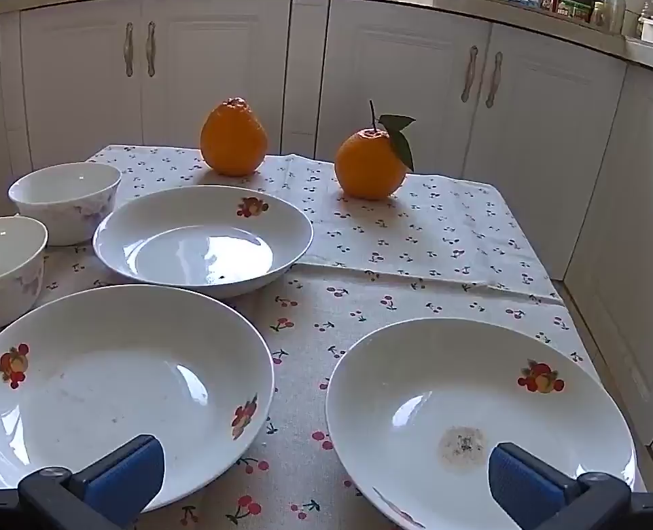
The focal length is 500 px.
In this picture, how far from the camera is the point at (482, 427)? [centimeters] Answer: 28.6 cm.
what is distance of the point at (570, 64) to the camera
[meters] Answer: 1.090 m.
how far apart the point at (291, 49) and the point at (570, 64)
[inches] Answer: 26.9 in.
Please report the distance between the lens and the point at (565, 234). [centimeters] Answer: 132.6 cm.
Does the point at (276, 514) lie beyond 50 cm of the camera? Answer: No.
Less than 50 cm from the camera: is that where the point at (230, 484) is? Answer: Yes.
